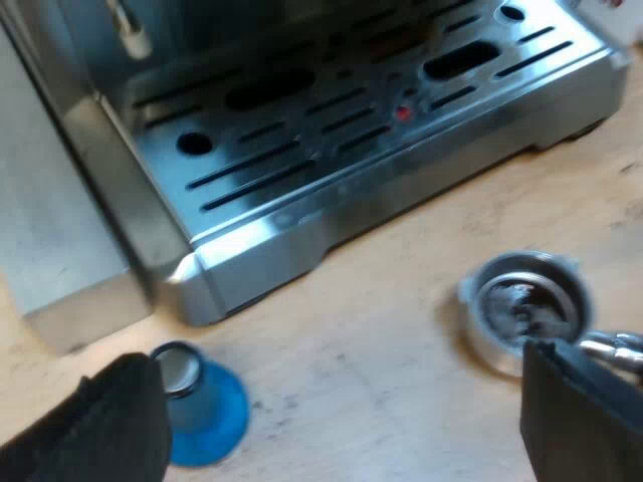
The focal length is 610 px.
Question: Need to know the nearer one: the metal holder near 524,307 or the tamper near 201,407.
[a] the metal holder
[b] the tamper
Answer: b

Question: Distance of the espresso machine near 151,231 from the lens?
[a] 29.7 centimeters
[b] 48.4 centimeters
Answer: a

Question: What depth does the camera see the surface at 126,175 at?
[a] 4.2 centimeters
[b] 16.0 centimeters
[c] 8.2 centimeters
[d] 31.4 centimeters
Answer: d

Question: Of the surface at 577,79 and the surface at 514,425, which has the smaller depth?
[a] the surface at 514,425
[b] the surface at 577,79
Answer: a

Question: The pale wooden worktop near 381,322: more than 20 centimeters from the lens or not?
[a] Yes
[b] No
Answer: a

